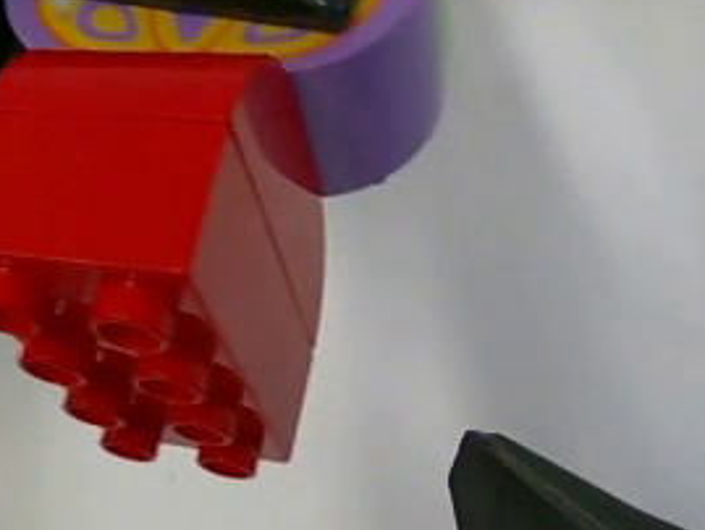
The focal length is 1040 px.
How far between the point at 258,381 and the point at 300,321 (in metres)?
0.02

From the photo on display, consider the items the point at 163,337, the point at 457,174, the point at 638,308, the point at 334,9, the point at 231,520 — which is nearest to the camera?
the point at 163,337

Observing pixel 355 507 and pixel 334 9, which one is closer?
pixel 334 9

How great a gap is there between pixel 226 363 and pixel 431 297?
0.891ft

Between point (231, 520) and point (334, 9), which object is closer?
point (334, 9)

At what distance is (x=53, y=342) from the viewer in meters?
0.12

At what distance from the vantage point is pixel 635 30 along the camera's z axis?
0.41 m

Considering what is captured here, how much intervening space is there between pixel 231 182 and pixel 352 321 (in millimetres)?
292

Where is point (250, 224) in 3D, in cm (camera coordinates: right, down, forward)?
(-1.2, -0.5, 12.3)

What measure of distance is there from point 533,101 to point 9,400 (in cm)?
27.8

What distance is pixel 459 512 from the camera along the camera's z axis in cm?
15.3

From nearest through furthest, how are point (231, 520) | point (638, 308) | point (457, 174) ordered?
1. point (638, 308)
2. point (231, 520)
3. point (457, 174)

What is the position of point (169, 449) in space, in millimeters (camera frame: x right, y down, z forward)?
(-76, 77, 420)

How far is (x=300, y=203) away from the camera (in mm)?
144

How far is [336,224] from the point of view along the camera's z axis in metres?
0.44

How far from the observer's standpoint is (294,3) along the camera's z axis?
0.443 ft

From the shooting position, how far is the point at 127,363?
5.31 inches

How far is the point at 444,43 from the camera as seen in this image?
150mm

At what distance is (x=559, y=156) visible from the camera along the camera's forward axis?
0.40 m

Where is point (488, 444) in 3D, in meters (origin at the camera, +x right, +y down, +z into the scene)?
(0.018, 0.025, 0.144)

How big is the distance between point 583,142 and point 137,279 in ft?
1.01

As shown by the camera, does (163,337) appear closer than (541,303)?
Yes

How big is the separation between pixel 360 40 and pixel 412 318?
26.3 centimetres
